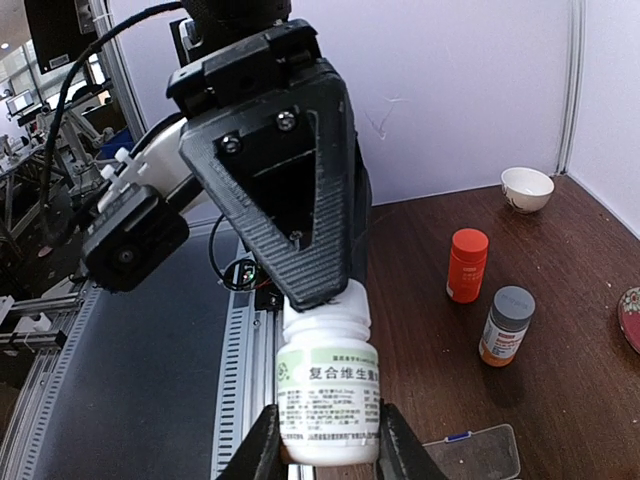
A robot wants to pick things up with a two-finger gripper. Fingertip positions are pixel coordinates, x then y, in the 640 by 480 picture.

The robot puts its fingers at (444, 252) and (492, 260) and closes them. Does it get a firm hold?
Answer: Yes

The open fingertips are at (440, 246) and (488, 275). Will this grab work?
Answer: Yes

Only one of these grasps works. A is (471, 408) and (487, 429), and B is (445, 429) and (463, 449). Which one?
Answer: B

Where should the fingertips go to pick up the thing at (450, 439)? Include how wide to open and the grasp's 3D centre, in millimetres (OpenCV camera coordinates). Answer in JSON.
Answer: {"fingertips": [[451, 429], [454, 451]], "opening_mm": 28, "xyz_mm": [148, 233, 323]}

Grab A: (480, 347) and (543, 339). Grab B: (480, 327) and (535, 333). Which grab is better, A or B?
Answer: B

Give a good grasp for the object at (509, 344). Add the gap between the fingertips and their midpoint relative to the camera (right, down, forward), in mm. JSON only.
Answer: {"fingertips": [[482, 308], [535, 328]], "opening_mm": 73, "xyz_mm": [220, 97, 357]}

